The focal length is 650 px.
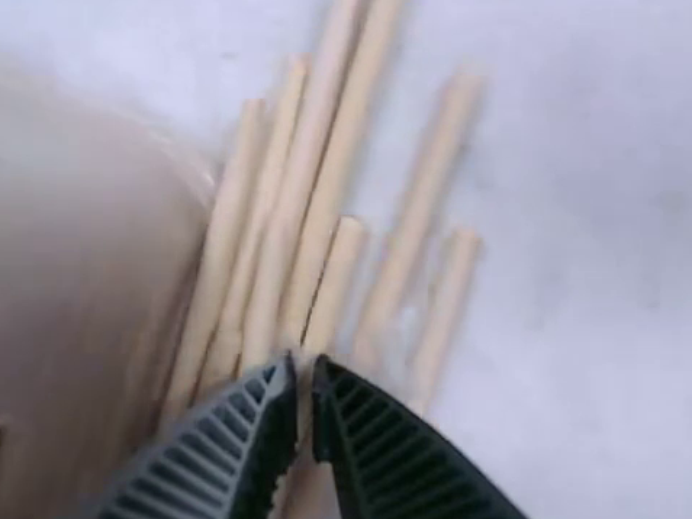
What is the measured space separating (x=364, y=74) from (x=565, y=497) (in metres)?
0.091

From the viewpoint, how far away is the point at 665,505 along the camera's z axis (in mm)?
128

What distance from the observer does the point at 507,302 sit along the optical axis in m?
0.126

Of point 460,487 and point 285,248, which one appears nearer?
point 460,487

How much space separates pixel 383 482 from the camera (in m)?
0.096

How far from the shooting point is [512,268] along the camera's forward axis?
125 millimetres

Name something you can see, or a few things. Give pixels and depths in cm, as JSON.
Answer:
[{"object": "chopstick", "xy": [338, 268], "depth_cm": 12.8}]

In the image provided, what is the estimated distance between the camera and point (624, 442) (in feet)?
0.416

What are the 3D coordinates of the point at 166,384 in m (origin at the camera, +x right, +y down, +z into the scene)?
(-0.036, 0.025, 0.131)

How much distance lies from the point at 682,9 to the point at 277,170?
76mm

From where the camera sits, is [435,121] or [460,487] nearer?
[460,487]

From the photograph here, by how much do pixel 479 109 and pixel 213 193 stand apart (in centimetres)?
5.3

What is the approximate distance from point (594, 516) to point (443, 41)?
3.79 inches

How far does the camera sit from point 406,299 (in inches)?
5.07

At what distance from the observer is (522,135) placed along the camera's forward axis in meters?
0.120

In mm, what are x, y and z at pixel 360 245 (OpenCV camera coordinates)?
(3, -3, 127)

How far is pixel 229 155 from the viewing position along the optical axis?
128 mm
